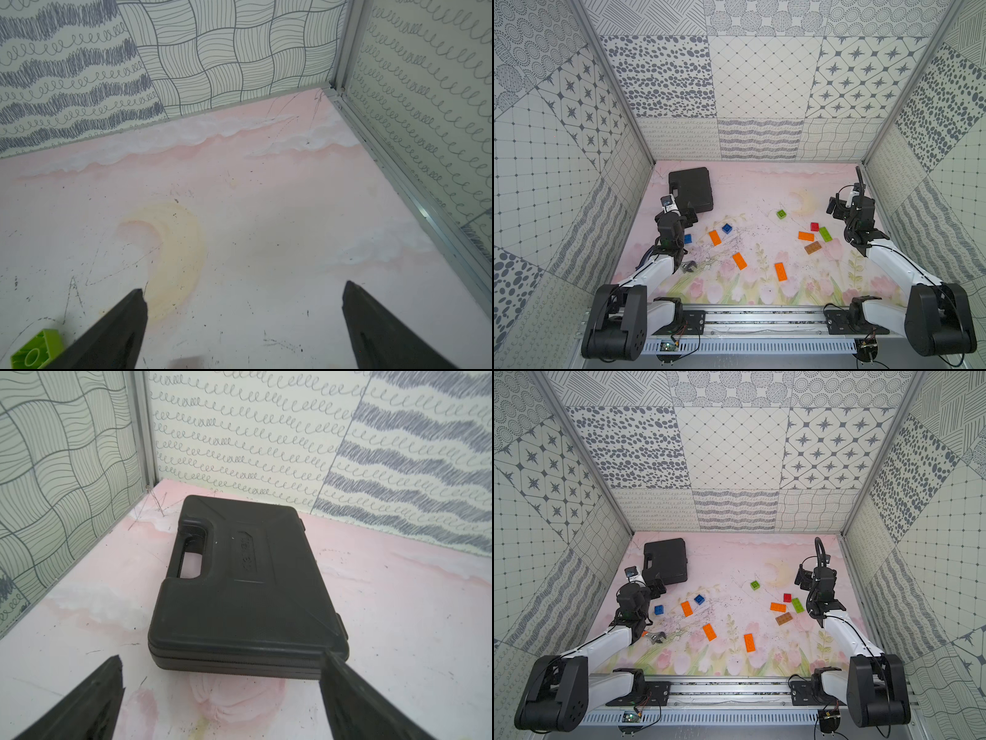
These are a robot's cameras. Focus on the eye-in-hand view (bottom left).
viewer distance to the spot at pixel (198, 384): 0.363 m
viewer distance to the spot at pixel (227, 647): 0.176 m
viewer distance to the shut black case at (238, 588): 0.216 m
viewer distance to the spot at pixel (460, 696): 0.261 m
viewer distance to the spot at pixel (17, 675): 0.177 m
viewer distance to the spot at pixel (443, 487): 0.425 m
